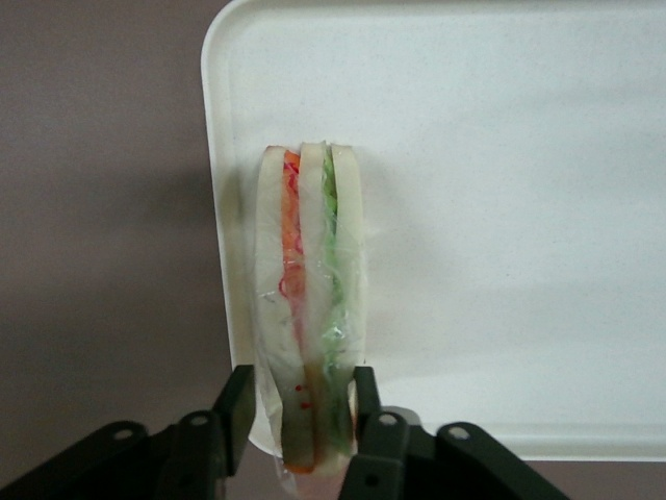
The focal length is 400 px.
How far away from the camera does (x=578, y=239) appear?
0.23 meters

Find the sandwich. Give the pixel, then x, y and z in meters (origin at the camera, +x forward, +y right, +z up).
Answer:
(309, 313), at (0.152, -0.010, -0.022)

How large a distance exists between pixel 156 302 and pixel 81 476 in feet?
0.55

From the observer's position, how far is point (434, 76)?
0.21m

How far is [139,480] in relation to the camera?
10.2 cm

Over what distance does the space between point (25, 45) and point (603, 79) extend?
296 mm

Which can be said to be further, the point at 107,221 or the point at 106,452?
the point at 107,221

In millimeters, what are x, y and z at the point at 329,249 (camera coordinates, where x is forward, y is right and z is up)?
(161, -3, 2)

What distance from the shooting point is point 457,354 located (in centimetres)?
25.0

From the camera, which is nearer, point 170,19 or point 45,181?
point 170,19

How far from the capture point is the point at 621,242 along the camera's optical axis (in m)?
0.23

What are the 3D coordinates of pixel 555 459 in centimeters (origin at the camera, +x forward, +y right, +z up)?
(26.7, 14.6, -13.6)

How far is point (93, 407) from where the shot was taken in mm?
271

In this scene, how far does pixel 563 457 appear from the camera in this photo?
26.7cm

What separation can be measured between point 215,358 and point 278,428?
0.11 metres

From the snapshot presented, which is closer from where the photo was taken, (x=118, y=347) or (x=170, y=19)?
(x=170, y=19)

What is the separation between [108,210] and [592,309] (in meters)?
0.29

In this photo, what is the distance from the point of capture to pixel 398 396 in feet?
0.86
